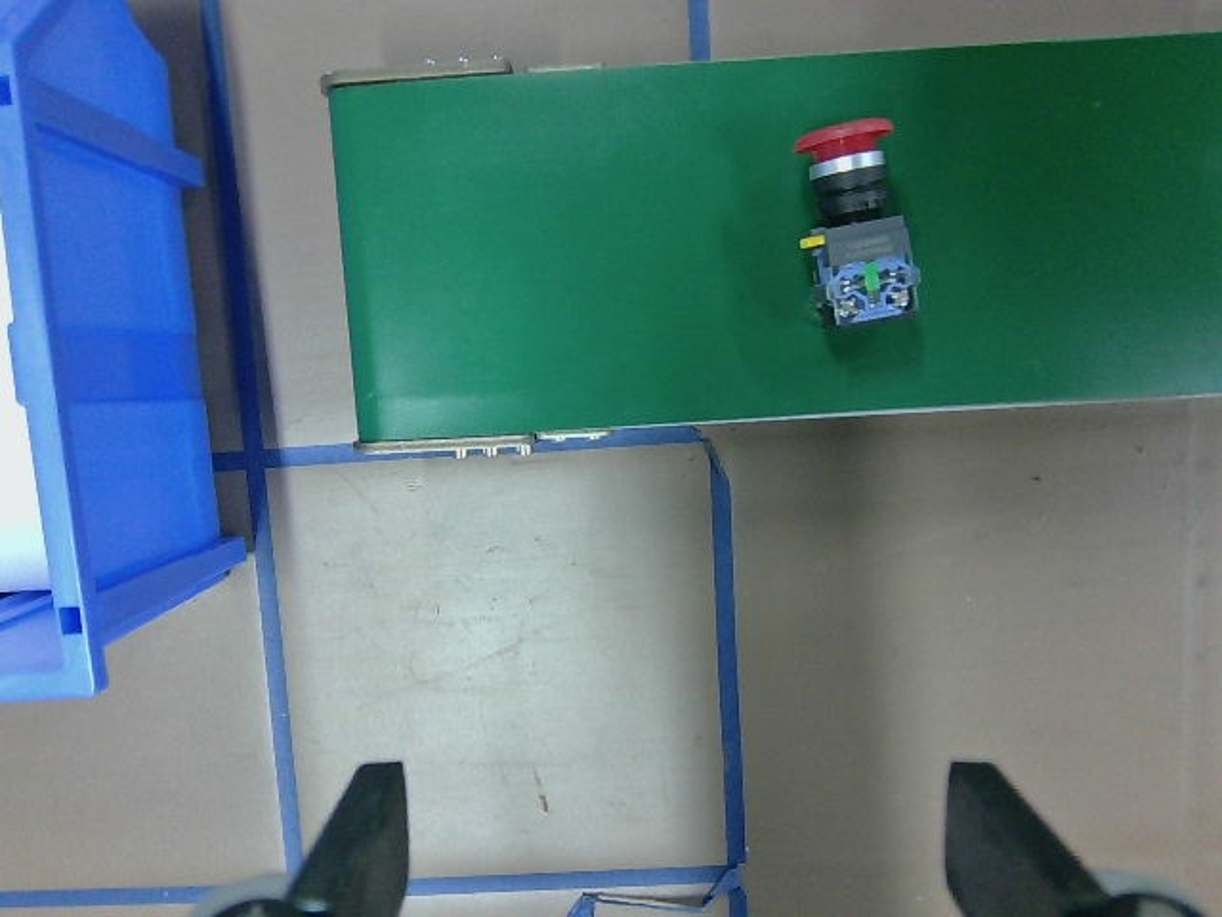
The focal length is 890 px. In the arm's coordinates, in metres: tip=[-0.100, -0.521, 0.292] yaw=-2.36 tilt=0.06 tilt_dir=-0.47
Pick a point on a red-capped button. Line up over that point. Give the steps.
Red-capped button: pixel (846, 138)
Going straight down, the gripper lands at: (655, 538)
Error right in the image ≈ 0.079 m
Error up in the image ≈ 0.174 m
Image right, in the arm's axes = (cos(yaw), sin(yaw)) = (cos(-2.36), sin(-2.36)) = (-0.710, -0.704)
Image up, in the arm's axes = (-sin(yaw), cos(yaw)) = (0.704, -0.710)
Move = error right × image right + error up × image up = 0.079 × (-0.710, -0.704) + 0.174 × (0.704, -0.710) = (0.066, -0.179) m
New position = tip + move = (-0.100, -0.521) + (0.066, -0.179) = (-0.034, -0.700) m
Length of the move = √(0.066² + (-0.179)²) = 0.191 m
Lined up before the move (within 0.02 m)? 0.191 ≥ 0.02, so no
